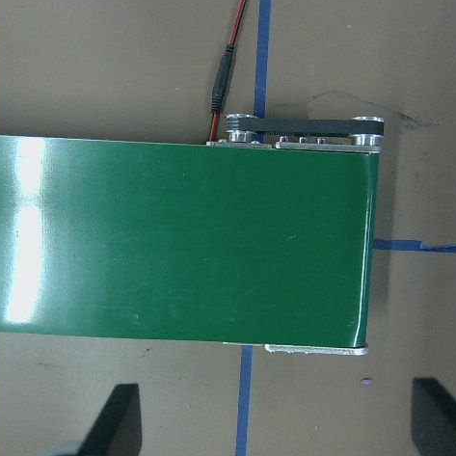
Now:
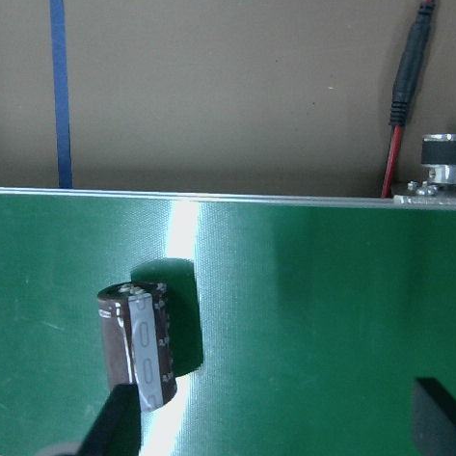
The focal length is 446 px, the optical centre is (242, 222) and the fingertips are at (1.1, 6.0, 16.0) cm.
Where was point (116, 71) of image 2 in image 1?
[30, 65]
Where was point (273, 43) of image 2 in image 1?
[141, 58]
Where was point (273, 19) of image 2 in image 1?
[142, 44]
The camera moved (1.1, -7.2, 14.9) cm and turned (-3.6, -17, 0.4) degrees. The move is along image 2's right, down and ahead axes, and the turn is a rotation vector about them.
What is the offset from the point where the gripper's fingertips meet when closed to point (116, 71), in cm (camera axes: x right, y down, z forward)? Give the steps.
Match in image 1: (30, 65)
Lens distortion: small
Corrected for the turn = (30, 65) rotated by (3.6, 17, -0.4) degrees = (172, 49)
Parallax in x = 172 - 116 = 56 px
Pixels from centre = 172 - 242 = -70 px
Depth = (focal length * move right - pixels from centre * move ahead) / parallax = (446 * 1.1 - (-70) * 14.9) / 56 = (490.6 - (-1043)) / 56 = 1533.6 / 56 = 27.4 cm
Right of the camera = (x - centre x) * depth / focal length = (116 - 242) * 27.4 / 446 = -7.7 cm
Down from the camera = (y - centre y) * depth / focal length = (71 - 222) * 27.4 / 446 = -9.3 cm
Offset = (right, down, depth) - fingertips = (-7.7, -9.3, 27.4) - (1.1, 6.0, 16.0) = (-8.8, -15.3, 11.4) cm
If I closed now, would that point be between the fingertips? no
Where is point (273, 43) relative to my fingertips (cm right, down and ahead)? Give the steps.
Match in image 1: (141, 58)
Lens distortion: small, but the shift is too small to rely on once the turn is undone
Depth ~ 24.5 cm
Right of the camera = (x - centre x) * depth / focal length = (273 - 242) * 24.5 / 446 = 1.7 cm
Down from the camera = (y - centre y) * depth / focal length = (43 - 222) * 24.5 / 446 = -9.8 cm
Offset = (right, down, depth) - fingertips = (1.7, -9.8, 24.5) - (1.1, 6.0, 16.0) = (0.6, -15.8, 8.5) cm
If I closed now, would that point be between the fingertips? no
